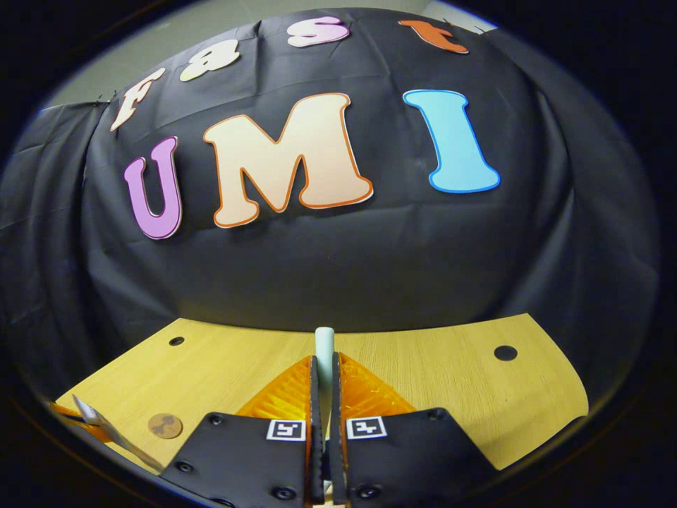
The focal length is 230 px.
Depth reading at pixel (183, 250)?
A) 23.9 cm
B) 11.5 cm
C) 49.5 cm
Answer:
C
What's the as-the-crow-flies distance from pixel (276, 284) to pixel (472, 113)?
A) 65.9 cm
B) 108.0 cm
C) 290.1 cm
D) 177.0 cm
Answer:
A
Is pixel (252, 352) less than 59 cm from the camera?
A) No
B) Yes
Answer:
B
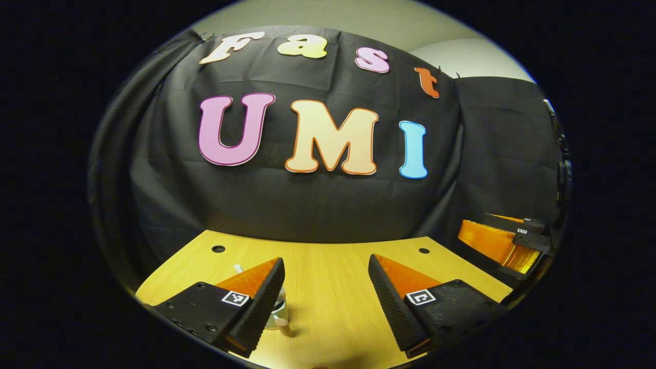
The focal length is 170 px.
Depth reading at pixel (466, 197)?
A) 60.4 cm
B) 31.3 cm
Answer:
A
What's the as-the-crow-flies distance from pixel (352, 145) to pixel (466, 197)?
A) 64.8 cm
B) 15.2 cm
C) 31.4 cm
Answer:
A
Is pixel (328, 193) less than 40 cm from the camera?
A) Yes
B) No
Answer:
B
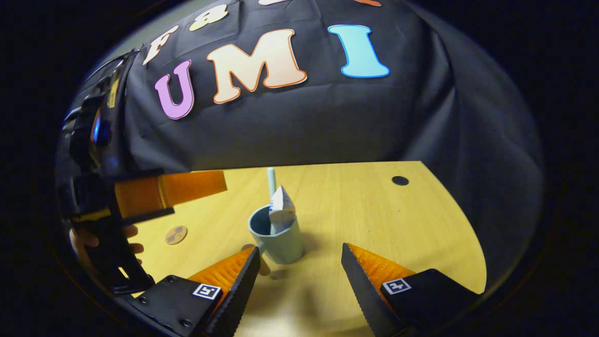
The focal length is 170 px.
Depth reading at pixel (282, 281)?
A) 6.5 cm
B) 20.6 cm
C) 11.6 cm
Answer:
B
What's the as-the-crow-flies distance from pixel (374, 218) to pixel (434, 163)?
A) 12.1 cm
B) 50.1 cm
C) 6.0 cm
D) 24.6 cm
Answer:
B
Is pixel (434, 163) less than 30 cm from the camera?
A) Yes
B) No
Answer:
B
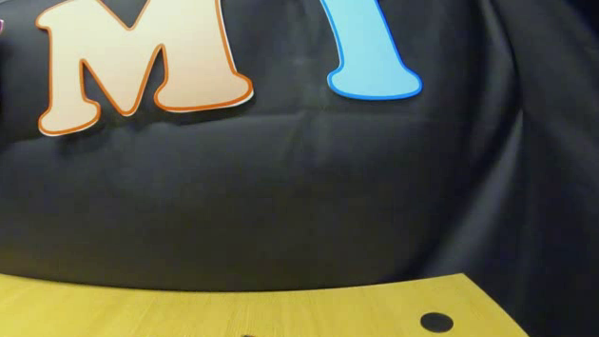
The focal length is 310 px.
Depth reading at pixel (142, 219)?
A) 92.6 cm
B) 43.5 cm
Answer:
B
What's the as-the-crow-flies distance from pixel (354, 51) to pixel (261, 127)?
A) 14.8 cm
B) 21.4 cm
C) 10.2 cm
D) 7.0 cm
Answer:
B
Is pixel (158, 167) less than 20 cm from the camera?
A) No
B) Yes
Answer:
A
